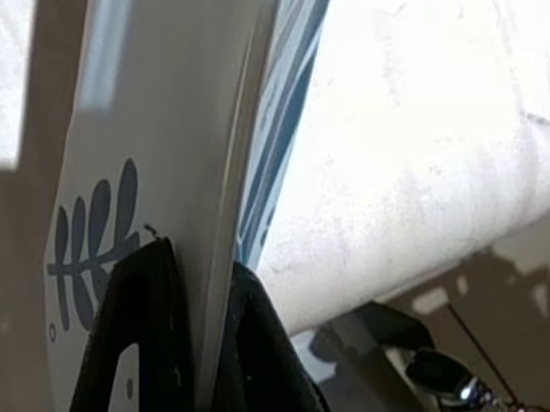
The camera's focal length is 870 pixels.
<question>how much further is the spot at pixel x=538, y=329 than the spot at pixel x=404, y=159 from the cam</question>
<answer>about 85.0 cm</answer>
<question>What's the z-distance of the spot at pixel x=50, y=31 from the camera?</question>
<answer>about 28.4 cm</answer>
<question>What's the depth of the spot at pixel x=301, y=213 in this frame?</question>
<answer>about 31.3 cm</answer>
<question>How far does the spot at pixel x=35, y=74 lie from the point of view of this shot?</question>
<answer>about 28.2 cm</answer>
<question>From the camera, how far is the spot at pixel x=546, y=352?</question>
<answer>about 118.3 cm</answer>
